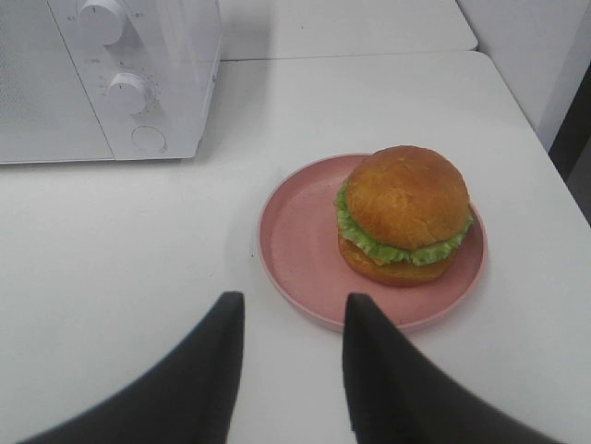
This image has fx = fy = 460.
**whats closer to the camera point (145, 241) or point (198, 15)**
Point (145, 241).

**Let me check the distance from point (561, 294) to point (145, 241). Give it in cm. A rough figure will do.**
38 centimeters.

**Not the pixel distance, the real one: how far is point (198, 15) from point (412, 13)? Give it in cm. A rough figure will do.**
40 centimeters.

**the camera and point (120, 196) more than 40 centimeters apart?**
Yep.

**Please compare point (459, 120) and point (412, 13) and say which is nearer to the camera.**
Point (459, 120).

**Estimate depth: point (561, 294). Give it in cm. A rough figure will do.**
39 centimeters.

